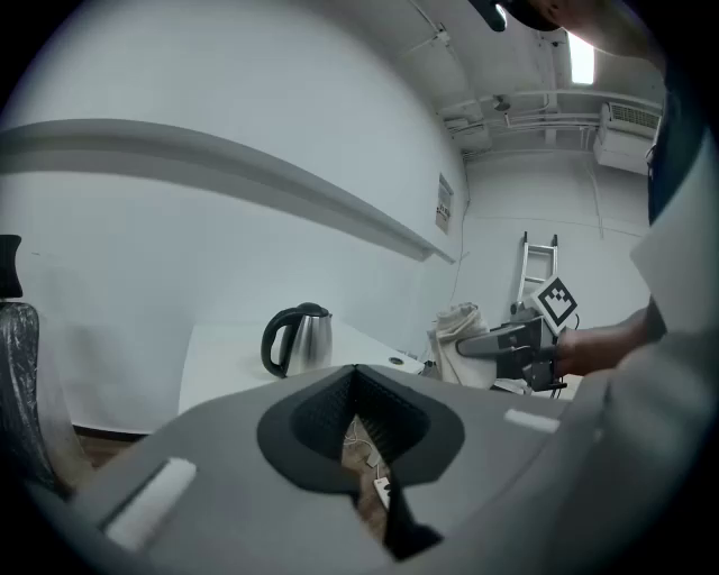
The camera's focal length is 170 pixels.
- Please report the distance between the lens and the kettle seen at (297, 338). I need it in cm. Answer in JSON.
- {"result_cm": 40.4}
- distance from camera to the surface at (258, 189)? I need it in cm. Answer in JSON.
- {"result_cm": 61.9}
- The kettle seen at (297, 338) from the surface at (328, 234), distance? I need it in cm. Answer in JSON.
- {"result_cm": 65.2}
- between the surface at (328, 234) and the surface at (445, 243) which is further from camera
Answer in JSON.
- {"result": "surface at (445, 243)"}
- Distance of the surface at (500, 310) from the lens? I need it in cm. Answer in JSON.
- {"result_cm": 158.8}
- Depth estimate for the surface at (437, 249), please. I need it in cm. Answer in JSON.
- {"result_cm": 154.8}
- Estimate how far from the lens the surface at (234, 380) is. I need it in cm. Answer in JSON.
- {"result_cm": 34.9}
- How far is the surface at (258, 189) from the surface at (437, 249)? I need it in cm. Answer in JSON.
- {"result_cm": 152.3}
